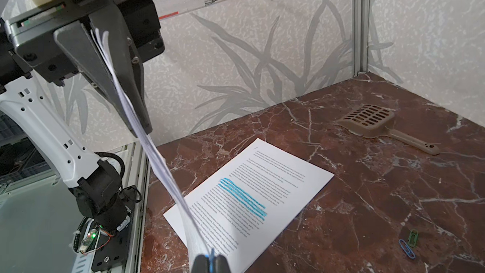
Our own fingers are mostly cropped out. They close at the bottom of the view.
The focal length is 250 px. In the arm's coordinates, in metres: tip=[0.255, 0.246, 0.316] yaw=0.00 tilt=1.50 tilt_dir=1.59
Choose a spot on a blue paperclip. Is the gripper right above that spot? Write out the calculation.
Blue paperclip: at (404, 245)
Spot straight below the gripper: below the picture
Offset right in the picture ≈ 0.209 m
Offset up in the picture ≈ 0.177 m
Picture right, in the arm's axes = (cos(yaw), sin(yaw)) = (cos(0.00), sin(0.00)) = (1.000, 0.000)
Picture up, in the arm's axes = (-sin(yaw), cos(yaw)) = (0.000, 1.000)
Move = offset right · picture right + offset up · picture up = 0.209 · (1.000, 0.000) + 0.177 · (0.000, 1.000) = (0.209, 0.177) m
New position = tip + move = (0.255, 0.246) + (0.209, 0.177) = (0.464, 0.423) m
Length of the move = √(0.209² + 0.177²) = 0.274 m
Lined up (within 0.02 m)? 0.274 ≥ 0.02, so no
